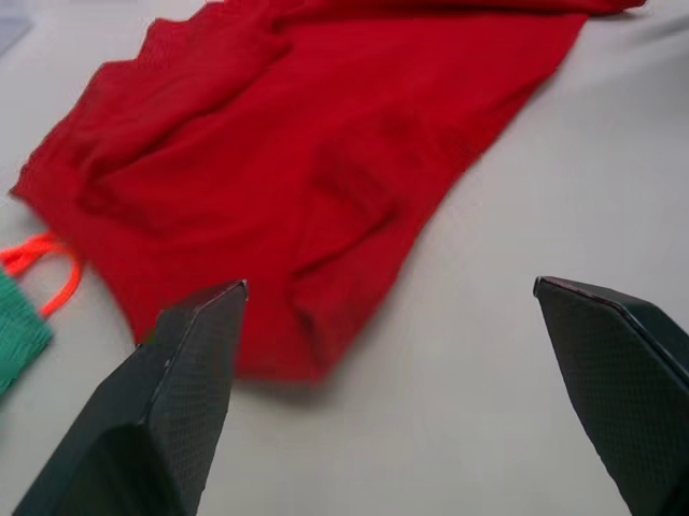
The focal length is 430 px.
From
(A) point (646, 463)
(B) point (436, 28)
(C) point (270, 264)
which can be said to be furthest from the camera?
(B) point (436, 28)

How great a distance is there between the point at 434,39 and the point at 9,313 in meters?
0.311

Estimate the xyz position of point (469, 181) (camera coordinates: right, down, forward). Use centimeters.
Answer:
(6.8, -4.1, 22.9)

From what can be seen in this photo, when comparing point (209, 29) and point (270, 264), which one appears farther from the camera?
point (209, 29)

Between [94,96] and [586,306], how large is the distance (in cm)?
33.8

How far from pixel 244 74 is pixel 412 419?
24.3 centimetres

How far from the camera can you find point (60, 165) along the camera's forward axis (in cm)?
26.4

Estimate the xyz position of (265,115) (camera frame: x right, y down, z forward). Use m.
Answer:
(-0.045, -0.080, 0.240)

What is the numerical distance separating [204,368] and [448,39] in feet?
1.006

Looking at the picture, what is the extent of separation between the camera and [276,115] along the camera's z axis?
0.240m

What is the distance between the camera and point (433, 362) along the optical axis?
6.58 inches

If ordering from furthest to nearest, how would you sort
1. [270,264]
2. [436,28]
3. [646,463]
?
[436,28] > [270,264] > [646,463]

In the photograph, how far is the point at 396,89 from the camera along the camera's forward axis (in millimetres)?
269

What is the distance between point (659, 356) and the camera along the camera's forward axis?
0.205 ft

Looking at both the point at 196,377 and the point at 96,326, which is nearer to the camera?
the point at 196,377

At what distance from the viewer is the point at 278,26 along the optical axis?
336mm

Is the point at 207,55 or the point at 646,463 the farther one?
the point at 207,55

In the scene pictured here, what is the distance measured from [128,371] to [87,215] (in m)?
0.217

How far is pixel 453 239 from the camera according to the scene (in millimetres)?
207

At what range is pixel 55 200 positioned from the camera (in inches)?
9.78

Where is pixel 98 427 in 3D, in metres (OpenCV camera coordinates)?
(-0.032, 0.022, 0.054)

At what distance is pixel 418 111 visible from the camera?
0.254 meters

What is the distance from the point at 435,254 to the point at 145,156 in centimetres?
17.8
